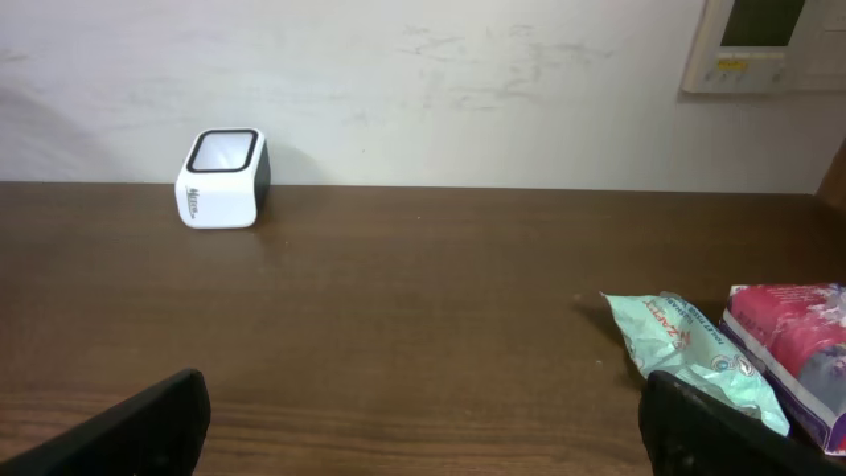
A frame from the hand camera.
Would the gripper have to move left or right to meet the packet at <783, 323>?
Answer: Right, as far as I can tell.
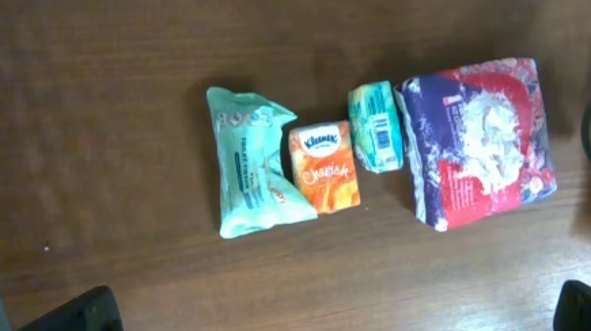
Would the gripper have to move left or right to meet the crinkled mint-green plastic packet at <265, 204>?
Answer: Left, as far as I can tell.
